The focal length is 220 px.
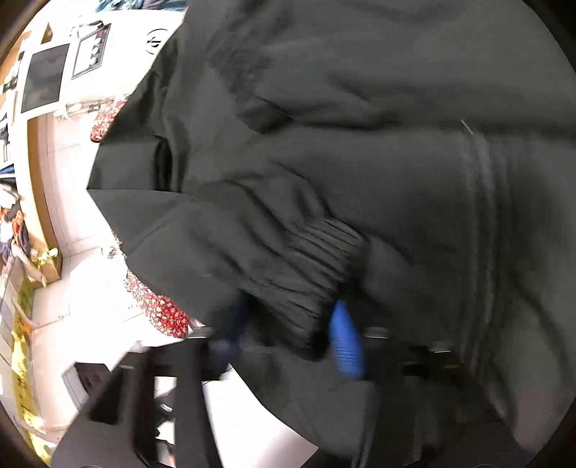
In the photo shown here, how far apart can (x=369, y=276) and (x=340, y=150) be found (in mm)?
81

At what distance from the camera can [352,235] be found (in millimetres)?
124

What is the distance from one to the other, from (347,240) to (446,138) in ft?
0.293

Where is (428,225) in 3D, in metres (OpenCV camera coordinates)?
(0.088, -0.007, 0.116)

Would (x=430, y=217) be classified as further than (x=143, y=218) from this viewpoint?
No

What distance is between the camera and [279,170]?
148mm

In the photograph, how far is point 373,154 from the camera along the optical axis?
0.124 m

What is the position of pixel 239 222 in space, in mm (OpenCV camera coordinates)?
(-28, -9, 138)

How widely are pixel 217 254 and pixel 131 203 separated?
0.379 ft

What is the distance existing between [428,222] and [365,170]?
0.168 ft

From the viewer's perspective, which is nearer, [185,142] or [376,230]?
[376,230]

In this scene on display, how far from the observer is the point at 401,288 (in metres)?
0.121

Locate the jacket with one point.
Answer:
(414,126)

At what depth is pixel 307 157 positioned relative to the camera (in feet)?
0.466

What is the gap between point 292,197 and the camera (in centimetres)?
13.7

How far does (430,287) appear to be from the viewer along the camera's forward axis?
114 millimetres

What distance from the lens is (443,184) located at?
0.343 ft
